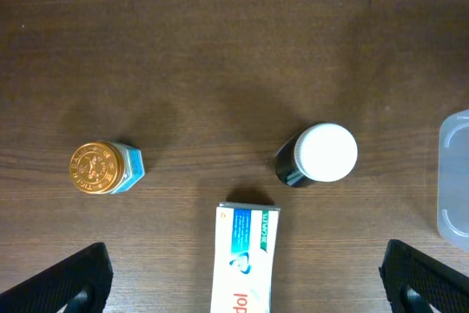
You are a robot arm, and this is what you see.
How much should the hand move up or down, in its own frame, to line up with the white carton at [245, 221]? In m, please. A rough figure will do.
0.07m down.
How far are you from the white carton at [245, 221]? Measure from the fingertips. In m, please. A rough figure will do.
About 0.13m.
